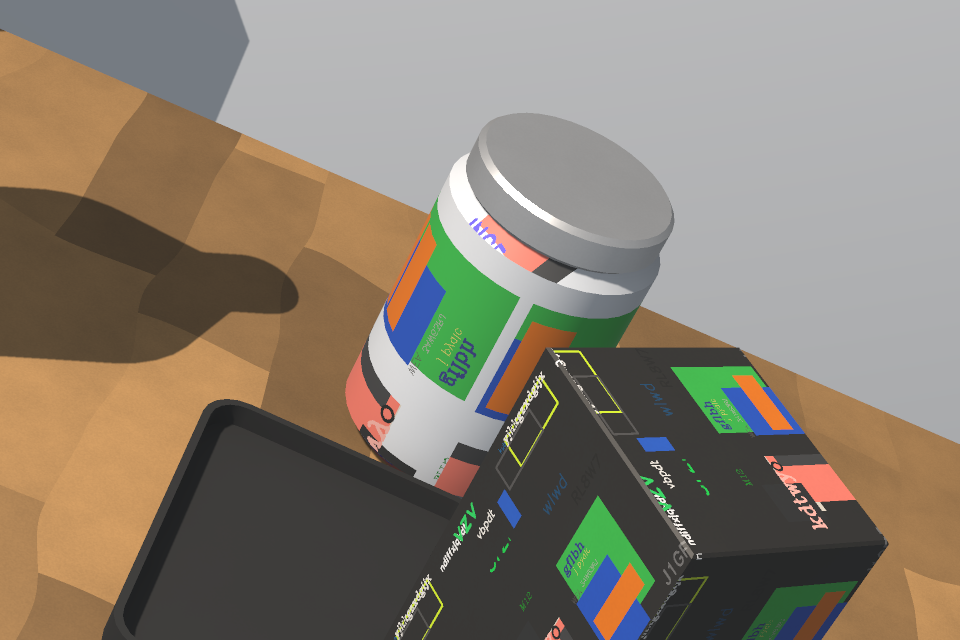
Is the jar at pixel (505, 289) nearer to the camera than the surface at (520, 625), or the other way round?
The surface at (520, 625)
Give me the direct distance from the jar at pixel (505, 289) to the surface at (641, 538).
23.9cm
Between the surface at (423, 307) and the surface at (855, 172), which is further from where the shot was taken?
The surface at (855, 172)
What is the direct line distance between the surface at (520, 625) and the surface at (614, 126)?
47.8cm
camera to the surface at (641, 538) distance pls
53.6cm
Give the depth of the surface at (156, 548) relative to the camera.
73.2cm
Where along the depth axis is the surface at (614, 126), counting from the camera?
102.0cm
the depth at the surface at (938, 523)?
94.6cm
